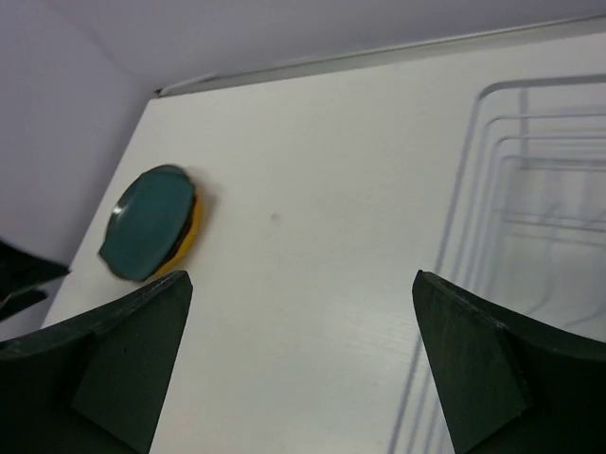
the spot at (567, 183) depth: 360 millimetres.
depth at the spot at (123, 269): 595 millimetres.
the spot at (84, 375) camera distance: 79 millimetres.
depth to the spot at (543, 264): 343 millimetres.
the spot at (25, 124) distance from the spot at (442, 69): 749 millimetres.
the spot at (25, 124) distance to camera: 707 millimetres.
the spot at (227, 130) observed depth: 672 millimetres.
